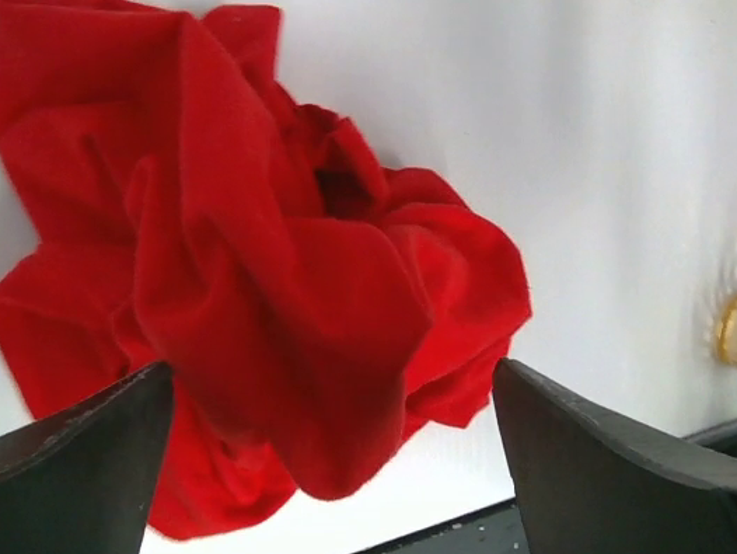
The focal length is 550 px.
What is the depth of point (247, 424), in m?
0.157
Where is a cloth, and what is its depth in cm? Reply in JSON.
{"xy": [329, 305], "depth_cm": 15.6}
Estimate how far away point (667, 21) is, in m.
0.366
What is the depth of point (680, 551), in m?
0.068
